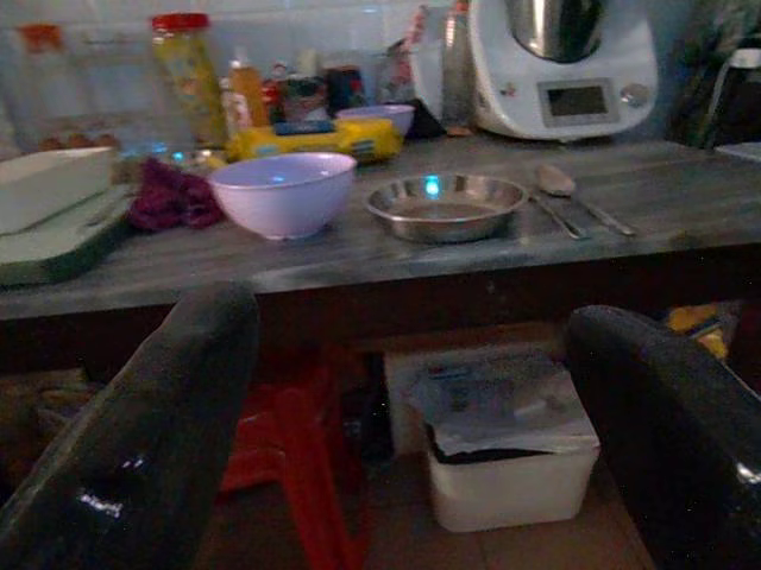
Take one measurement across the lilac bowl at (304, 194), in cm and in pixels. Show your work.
Actual span ~ 12.1 cm
Edge pixels: (220, 206), (351, 188)
Span in the image = sqrt((351 - 220)**2 + (206 - 188)**2) = 132 px
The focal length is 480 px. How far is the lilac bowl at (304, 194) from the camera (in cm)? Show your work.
Distance = focal length * actual span / span in the image = 480 * 12.1 / 132 = 44.0 cm
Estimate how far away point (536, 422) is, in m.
0.852
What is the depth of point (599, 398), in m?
0.089
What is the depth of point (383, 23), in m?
0.945
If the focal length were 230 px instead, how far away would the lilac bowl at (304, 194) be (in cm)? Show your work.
Distance = focal length * actual span / span in the image = 230 * 12.1 / 132 = 21.1 cm
